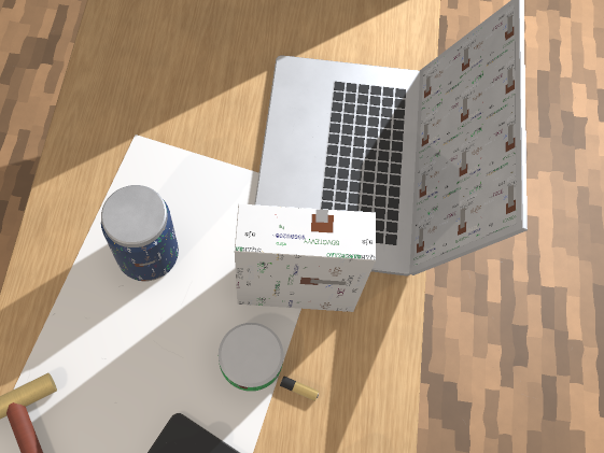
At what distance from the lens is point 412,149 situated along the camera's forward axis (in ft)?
3.654

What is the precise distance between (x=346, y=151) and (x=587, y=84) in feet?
3.779

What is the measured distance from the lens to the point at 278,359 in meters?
0.950

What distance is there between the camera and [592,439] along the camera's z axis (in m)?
1.625

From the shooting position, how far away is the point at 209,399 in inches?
37.74

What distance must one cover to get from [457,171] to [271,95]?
31.4 centimetres

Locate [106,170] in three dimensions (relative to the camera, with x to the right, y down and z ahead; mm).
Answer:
(-292, -84, 1083)

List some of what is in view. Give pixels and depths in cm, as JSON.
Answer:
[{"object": "jar", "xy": [140, 232], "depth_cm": 90.0}, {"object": "battery", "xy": [299, 388], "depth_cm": 96.0}, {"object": "laptop", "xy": [408, 145], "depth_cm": 111.5}]

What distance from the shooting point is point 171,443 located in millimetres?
925

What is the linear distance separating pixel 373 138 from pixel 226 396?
0.439 meters

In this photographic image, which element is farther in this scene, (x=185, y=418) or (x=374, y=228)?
(x=185, y=418)

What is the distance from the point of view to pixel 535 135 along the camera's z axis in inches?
75.66

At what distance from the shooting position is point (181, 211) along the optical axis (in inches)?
41.84

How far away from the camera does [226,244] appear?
3.433 ft

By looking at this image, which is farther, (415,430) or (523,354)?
(523,354)

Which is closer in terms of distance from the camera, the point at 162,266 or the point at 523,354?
the point at 162,266

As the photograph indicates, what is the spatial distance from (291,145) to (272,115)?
0.059 meters

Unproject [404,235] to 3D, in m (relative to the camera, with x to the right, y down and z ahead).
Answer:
(0.144, 0.012, 1.057)
